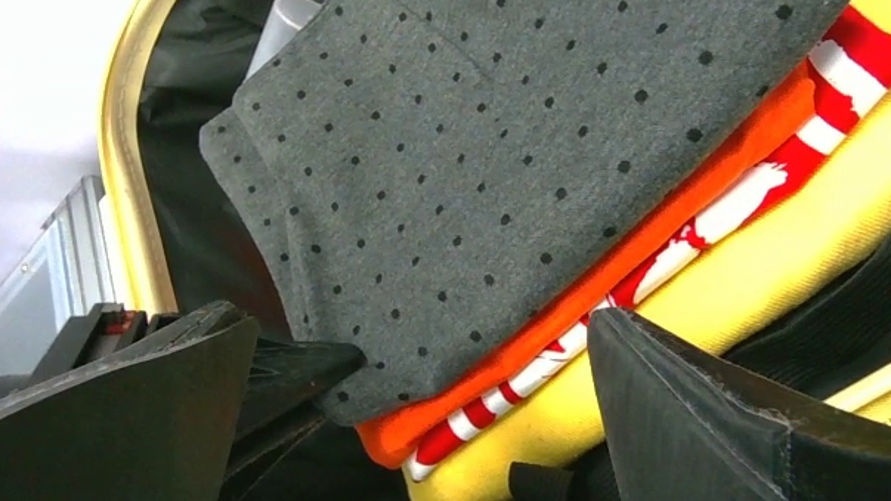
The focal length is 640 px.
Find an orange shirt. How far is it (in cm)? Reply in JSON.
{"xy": [390, 435], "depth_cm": 25.8}
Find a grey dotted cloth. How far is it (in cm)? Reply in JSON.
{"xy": [563, 24], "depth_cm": 23.7}
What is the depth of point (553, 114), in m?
0.231
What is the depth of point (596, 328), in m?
0.145
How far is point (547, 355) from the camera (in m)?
0.240
